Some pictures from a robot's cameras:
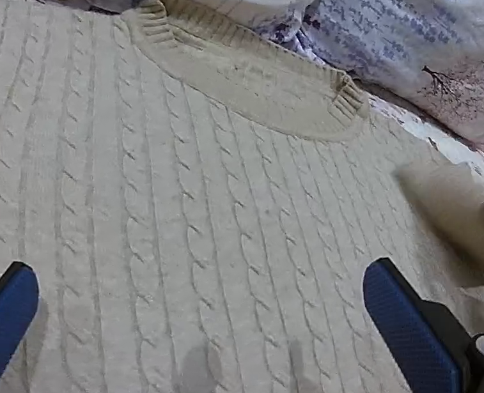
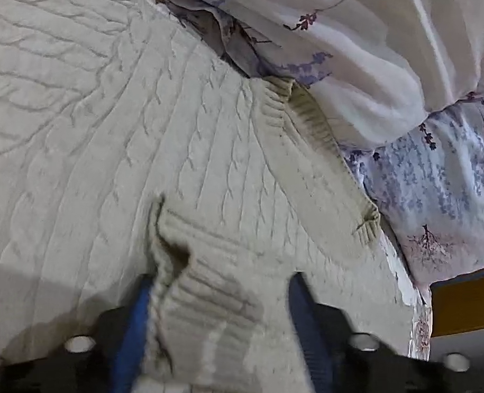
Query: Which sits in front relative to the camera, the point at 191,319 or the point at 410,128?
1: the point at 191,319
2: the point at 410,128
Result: 1
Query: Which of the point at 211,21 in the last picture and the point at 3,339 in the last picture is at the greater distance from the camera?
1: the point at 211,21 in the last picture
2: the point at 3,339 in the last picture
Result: 1
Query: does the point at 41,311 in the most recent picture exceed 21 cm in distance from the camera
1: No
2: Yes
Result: 1
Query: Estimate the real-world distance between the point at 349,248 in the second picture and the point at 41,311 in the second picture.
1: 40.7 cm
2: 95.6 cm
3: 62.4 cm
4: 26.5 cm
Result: 4
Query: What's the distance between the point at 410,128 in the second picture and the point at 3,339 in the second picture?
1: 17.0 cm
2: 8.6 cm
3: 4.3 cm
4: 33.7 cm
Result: 4
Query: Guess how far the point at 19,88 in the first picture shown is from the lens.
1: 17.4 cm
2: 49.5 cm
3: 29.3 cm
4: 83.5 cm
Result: 1
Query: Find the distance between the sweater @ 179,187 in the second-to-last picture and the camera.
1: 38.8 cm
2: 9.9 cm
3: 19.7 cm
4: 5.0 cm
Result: 3
